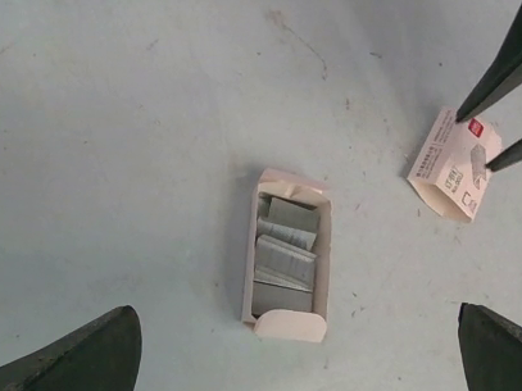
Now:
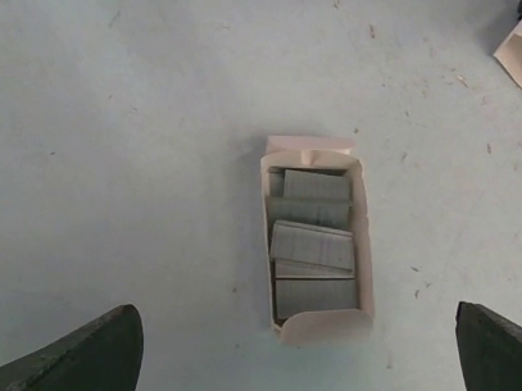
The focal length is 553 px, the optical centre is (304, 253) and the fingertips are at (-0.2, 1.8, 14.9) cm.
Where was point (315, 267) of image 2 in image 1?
[284, 278]
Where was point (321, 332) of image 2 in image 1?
[287, 328]
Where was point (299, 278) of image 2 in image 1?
[270, 284]
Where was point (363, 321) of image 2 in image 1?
[319, 325]
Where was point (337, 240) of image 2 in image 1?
[304, 259]
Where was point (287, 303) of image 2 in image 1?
[259, 302]
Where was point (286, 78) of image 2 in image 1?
[280, 125]
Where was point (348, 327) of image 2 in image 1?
[308, 327]
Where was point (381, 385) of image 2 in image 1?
[318, 381]
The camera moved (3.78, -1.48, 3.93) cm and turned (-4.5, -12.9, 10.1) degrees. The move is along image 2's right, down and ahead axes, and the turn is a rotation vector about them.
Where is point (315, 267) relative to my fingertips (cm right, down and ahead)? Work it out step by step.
In image 1: (284, 278)
Lens distortion: small
Without the rotation = (284, 278) rotated by (4.5, 12.9, -10.1) degrees = (410, 227)
Parallax in x = 410 − 315 = 95 px
Pixels from centre = 410 − 304 = 106 px
Depth = (focal length × move right − pixels from centre × move ahead) ÷ parallax = (553 × 3.78 − 106 × 3.93) ÷ 95 = (2090.34 − 416.58) ÷ 95 = 1673.76 ÷ 95 = 17.6 cm
Right of the camera = (x − centre x) × depth ÷ focal length = (315 − 304) × 17.6 ÷ 553 = 0.4 cm
Down from the camera = (y − centre y) × depth ÷ focal length = (267 − 253) × 17.6 ÷ 553 = 0.4 cm
Offset = (right, down, depth) − fingertips = (0.4, 0.4, 17.6) − (-0.2, 1.8, 14.9) = (0.6, -1.4, 2.7) cm
Between the fingers? no
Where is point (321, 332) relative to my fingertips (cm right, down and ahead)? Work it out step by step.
In image 1: (287, 328)
Lens distortion: small
Without the rotation = (287, 328) rotated by (4.5, 12.9, -10.1) degrees = (422, 276)
Parallax in x = 422 − 321 = 101 px
Pixels from centre = 422 − 304 = 118 px
Depth = (focal length × move right − pixels from centre × move ahead) ÷ parallax = (553 × 3.78 − 118 × 3.93) ÷ 101 = (2090.34 − 463.74) ÷ 101 = 1626.6 ÷ 101 = 16.1 cm
Right of the camera = (x − centre x) × depth ÷ focal length = (321 − 304) × 16.1 ÷ 553 = 0.5 cm
Down from the camera = (y − centre y) × depth ÷ focal length = (332 − 253) × 16.1 ÷ 553 = 2.3 cm
Offset = (right, down, depth) − fingertips = (0.5, 2.3, 16.1) − (-0.2, 1.8, 14.9) = (0.7, 0.5, 1.2) cm
Between the fingers? maybe
